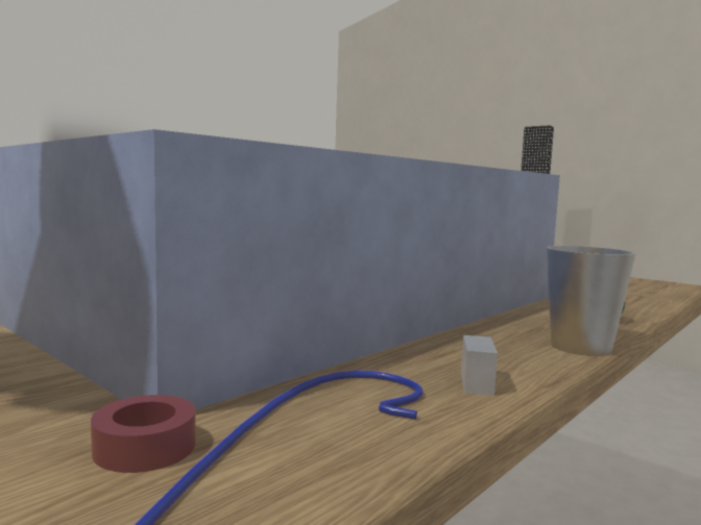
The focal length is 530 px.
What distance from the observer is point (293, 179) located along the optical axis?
37.3 cm

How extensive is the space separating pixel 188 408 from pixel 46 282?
0.213 m

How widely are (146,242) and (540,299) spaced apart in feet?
1.899

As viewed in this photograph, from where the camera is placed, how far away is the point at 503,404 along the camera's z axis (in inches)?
14.29

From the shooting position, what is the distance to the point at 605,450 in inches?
71.85

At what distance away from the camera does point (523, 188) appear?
25.86 inches

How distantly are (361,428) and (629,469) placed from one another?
1.726 meters

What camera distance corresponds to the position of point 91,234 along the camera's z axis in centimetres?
35.5

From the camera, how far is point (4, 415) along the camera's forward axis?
311mm

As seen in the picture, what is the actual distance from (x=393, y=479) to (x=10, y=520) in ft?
0.551

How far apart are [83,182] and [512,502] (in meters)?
1.477

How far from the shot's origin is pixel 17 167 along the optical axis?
443mm

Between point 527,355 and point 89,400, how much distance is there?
13.91 inches

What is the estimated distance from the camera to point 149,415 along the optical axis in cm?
29.5

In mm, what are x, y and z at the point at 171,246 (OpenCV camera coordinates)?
(-104, -9, 306)

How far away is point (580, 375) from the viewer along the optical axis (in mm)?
430

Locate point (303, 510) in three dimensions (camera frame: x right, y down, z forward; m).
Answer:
(-0.021, 0.109, 0.232)

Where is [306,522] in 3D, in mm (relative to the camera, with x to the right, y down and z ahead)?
(-19, 110, 224)
